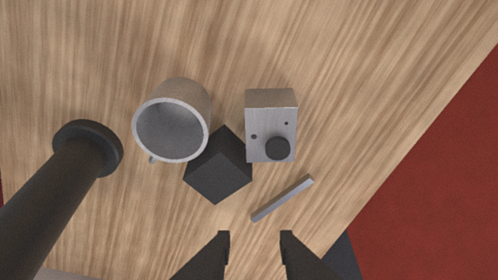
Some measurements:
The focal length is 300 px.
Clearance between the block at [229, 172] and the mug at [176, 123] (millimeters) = 15
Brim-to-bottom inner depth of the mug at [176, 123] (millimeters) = 65
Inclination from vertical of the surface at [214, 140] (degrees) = 0
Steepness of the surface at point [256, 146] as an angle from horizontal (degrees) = 0
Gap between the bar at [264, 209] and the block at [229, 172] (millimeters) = 89
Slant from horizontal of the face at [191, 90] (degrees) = 86
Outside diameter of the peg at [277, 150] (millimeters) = 30
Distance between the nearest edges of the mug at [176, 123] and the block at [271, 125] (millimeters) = 41
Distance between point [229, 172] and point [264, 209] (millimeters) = 142
